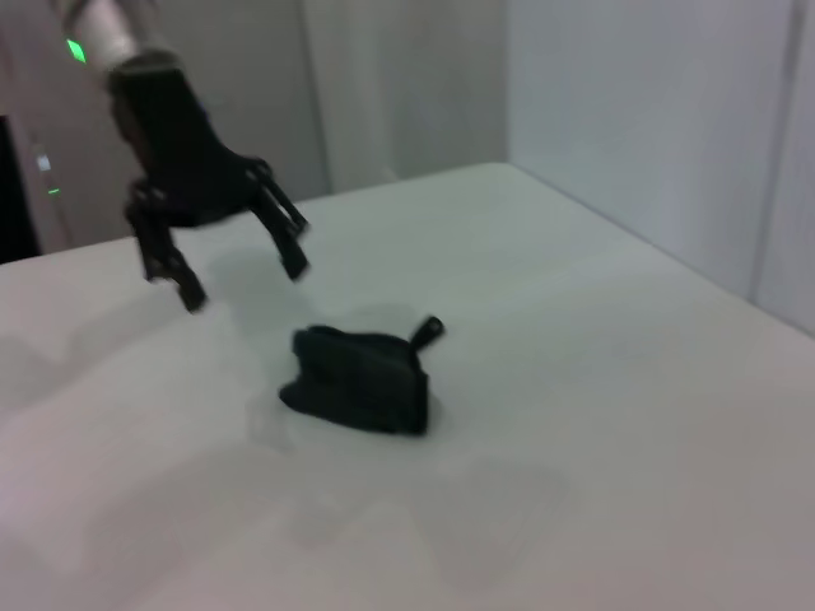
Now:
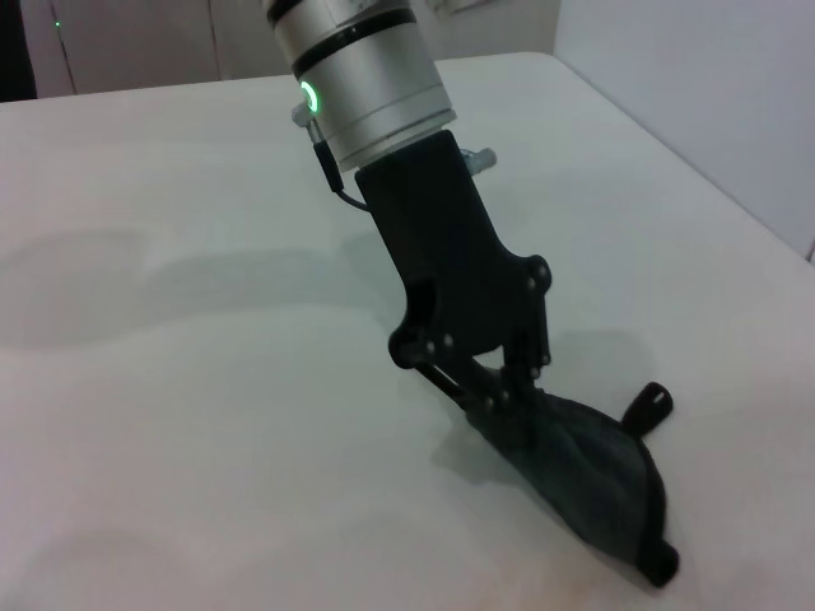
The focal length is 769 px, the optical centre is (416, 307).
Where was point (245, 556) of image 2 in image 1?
[297, 586]
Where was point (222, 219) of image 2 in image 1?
[238, 324]
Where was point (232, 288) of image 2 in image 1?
[255, 378]
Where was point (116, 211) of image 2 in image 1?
[146, 329]
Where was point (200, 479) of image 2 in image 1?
[250, 530]
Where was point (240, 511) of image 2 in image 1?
[287, 551]
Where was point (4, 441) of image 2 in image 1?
[77, 520]
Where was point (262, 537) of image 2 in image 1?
[310, 569]
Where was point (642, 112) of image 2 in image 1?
[588, 197]
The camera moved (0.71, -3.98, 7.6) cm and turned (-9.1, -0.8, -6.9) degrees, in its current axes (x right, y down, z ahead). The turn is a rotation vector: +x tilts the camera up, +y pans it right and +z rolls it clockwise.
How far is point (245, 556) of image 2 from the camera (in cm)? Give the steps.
Same point in image 1: (297, 586)
Lens distortion: small
Without the rotation = (297, 586) rotated by (9.1, 0.8, 6.9) degrees = (289, 439)
Parallax in y = 439 - 556 = -117 px
Pixels from centre = 439 - 307 = 132 px
Depth = (focal length × move down - pixels from centre × move ahead) / parallax = (769 × (-3.98) - 132 × 7.6) / (-117) = (-3060.62 - 1003.2) / (-117) = -4063.82 / (-117) = 34.7 cm
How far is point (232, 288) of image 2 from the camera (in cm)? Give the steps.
Same point in image 1: (255, 378)
Lens distortion: small
Without the rotation = (255, 378) rotated by (9.1, 0.8, 6.9) degrees = (266, 237)
Parallax in y = 237 - 288 = -51 px
Pixels from centre = 237 - 307 = -70 px
Depth = (focal length × move down - pixels from centre × move ahead) / parallax = (769 × (-3.98) - (-70) × 7.6) / (-51) = (-3060.62 - (-532)) / (-51) = -2528.62 / (-51) = 49.6 cm
